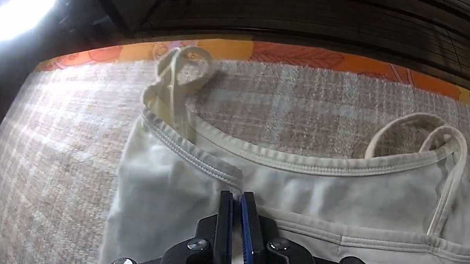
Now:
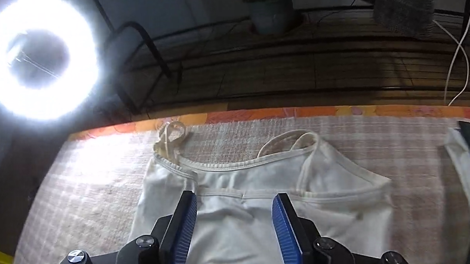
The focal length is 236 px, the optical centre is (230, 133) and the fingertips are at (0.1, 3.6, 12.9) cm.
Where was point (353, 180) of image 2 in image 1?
out of view
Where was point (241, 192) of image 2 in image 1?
[340, 229]
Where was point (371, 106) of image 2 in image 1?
out of view
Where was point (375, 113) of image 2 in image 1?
out of view
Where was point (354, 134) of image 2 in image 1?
out of view
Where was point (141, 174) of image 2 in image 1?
[119, 144]
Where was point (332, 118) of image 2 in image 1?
[460, 106]
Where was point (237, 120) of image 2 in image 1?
[315, 66]
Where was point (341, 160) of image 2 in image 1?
out of view
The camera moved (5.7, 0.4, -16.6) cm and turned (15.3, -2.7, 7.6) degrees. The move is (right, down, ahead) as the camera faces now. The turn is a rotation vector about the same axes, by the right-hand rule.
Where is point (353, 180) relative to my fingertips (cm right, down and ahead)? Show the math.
Same point in image 1: out of view, so can't triangulate
Depth ≈ 21.4 cm
Right of the camera ≈ 12.5 cm
Down from the camera ≈ 4.8 cm
Offset = (right, down, depth) - fingertips = (12.5, 4.8, 21.4) - (0.1, 3.6, 12.9) = (12.4, 1.2, 8.5) cm
Would closing now pinch that exact spot? no
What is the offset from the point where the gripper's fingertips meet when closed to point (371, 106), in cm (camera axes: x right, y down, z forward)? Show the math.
Same point in image 1: out of view, so can't triangulate
Depth ≈ 27.5 cm
Right of the camera ≈ 19.0 cm
Down from the camera ≈ -3.7 cm
Offset = (right, down, depth) - fingertips = (19.0, -3.7, 27.5) - (0.1, 3.6, 12.9) = (18.9, -7.3, 14.6) cm
Would closing now pinch that exact spot? no
